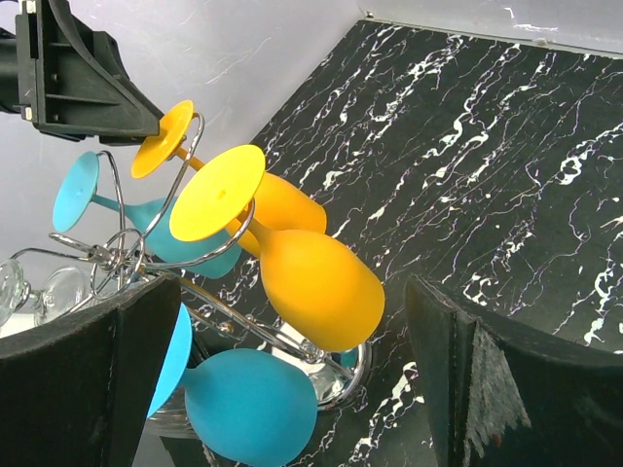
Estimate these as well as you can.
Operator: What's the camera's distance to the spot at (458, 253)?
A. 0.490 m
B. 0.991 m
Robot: A. 0.490 m
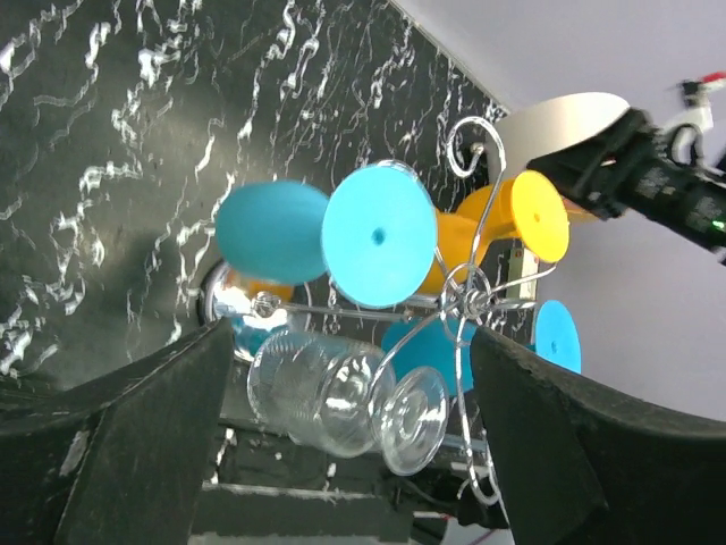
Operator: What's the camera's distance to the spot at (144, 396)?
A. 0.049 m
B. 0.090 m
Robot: B. 0.090 m
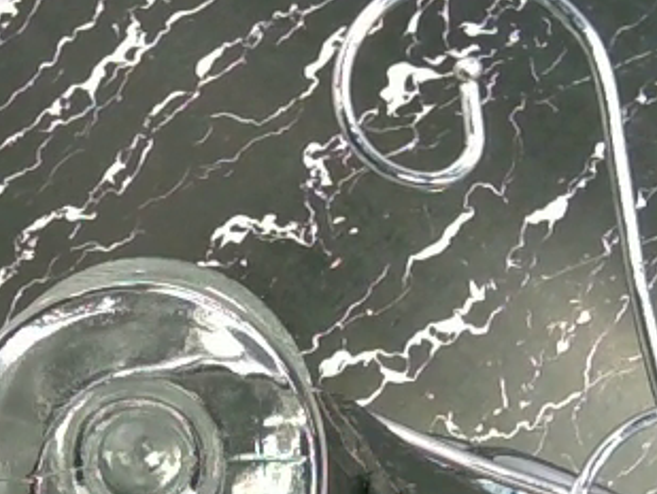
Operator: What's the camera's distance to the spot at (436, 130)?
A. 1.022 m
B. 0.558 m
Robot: B. 0.558 m
